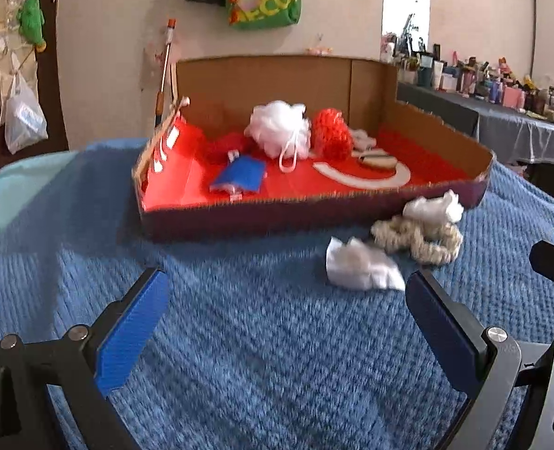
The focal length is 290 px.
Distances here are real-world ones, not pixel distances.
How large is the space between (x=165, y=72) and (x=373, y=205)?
47.32 inches

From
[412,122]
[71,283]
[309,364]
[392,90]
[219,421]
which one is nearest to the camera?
[219,421]

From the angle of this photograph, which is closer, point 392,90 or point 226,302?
point 226,302

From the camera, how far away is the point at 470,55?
1.197 meters

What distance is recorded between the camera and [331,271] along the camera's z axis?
0.646 feet

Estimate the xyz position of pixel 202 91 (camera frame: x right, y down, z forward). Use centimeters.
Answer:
(-11.4, -19.7, 39.0)

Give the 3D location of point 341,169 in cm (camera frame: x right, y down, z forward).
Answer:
(8.1, -7.0, 35.4)

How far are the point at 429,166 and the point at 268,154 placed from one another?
0.217 m

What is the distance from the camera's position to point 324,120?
1.246 ft

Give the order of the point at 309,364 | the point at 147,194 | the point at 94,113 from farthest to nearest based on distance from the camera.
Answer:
the point at 94,113 → the point at 147,194 → the point at 309,364

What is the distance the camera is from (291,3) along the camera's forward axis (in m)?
0.935

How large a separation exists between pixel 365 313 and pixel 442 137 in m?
0.271

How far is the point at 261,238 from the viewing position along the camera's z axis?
24.0 centimetres

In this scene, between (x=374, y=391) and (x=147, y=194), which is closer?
(x=374, y=391)

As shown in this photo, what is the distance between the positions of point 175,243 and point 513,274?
11.56 inches

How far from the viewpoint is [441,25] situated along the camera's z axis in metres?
1.106

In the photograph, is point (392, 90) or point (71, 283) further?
point (392, 90)

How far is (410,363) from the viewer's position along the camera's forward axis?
0.141m

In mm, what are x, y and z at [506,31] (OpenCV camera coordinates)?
(1490, -1186, 1084)

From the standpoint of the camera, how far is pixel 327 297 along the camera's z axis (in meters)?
0.191

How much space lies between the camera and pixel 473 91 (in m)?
1.165

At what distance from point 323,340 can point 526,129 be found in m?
1.226

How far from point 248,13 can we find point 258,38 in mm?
181
